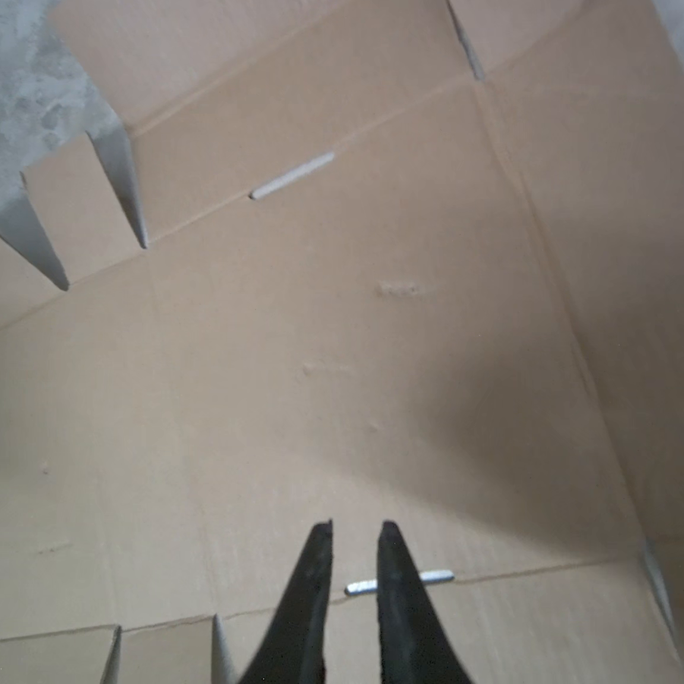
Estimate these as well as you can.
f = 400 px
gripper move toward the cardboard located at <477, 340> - Right 4.3 cm, up 2.2 cm, forward 5.6 cm.
